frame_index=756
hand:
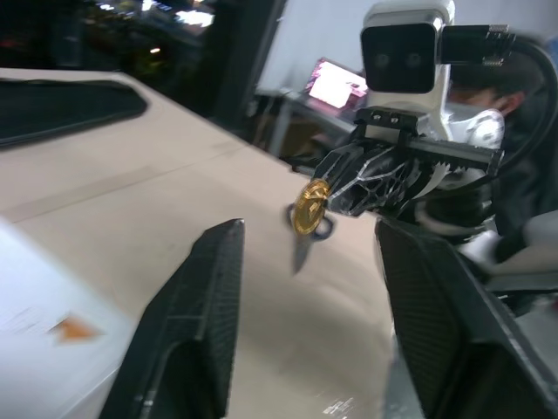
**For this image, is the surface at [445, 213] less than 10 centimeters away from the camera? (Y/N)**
N

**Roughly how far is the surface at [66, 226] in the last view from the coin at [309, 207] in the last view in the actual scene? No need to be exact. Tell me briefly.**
Somewhere around 29 centimeters.

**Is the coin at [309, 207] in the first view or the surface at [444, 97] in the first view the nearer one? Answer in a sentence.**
That's the coin at [309, 207] in the first view.

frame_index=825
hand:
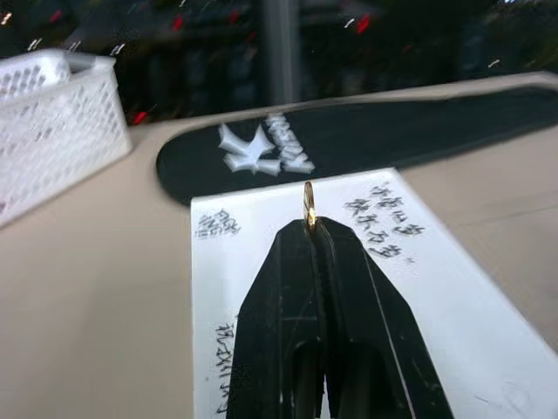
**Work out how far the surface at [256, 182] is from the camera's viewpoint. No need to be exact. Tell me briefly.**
About 38 centimeters.

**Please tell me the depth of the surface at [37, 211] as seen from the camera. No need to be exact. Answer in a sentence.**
That's 41 centimeters.

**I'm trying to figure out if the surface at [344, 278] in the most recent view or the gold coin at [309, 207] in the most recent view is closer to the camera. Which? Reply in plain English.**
The surface at [344, 278] in the most recent view, I think.

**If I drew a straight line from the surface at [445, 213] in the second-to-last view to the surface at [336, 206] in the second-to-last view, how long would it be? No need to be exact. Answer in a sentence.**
My estimate is 23 centimeters.

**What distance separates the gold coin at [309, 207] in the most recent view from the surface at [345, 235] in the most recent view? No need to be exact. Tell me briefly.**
Best guess: 3 centimeters.

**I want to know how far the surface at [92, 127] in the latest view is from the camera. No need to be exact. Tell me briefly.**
Estimated at 44 centimeters.

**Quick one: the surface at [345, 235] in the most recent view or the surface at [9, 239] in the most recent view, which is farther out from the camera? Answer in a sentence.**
The surface at [9, 239] in the most recent view is further.

